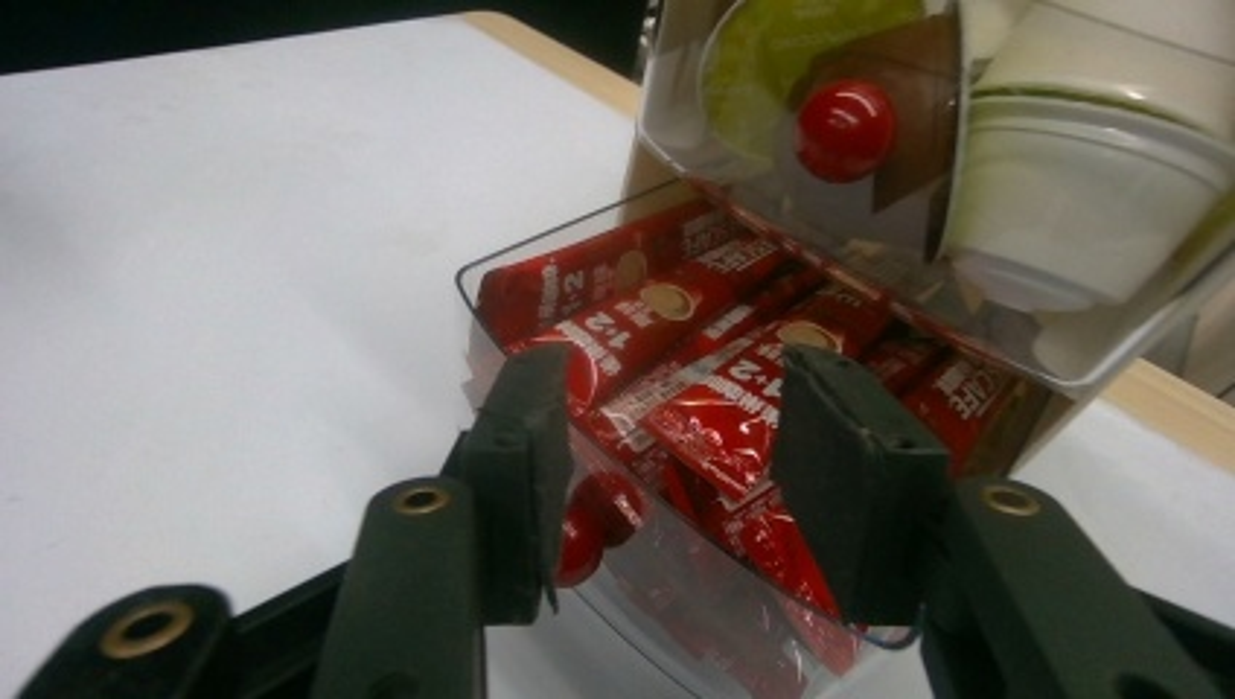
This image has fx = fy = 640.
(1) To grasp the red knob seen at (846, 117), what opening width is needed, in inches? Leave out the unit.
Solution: 0.7
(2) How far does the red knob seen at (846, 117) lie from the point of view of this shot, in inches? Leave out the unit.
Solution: 4.3
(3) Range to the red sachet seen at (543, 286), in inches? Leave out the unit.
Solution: 6.6
